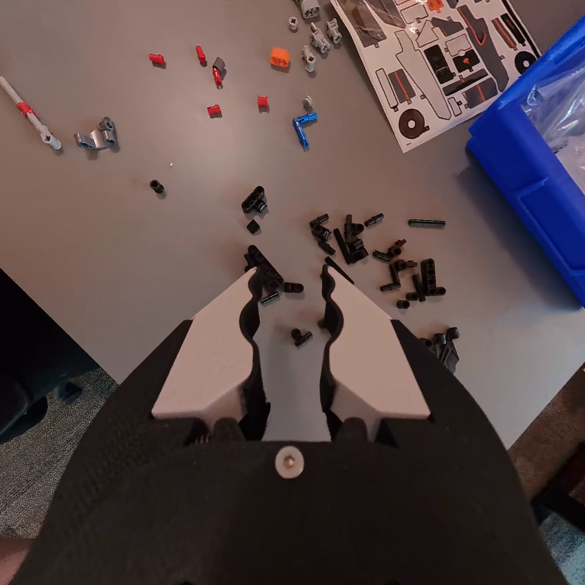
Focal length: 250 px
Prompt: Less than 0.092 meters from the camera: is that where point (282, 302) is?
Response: No

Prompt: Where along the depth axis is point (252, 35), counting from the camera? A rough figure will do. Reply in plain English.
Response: 0.20 meters, roughly.

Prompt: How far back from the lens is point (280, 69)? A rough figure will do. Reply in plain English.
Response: Close to 0.21 meters.

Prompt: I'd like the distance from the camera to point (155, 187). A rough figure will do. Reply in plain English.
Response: The depth is 0.19 meters.

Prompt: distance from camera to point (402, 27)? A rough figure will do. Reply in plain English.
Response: Depth: 0.21 meters.

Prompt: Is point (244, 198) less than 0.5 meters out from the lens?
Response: Yes

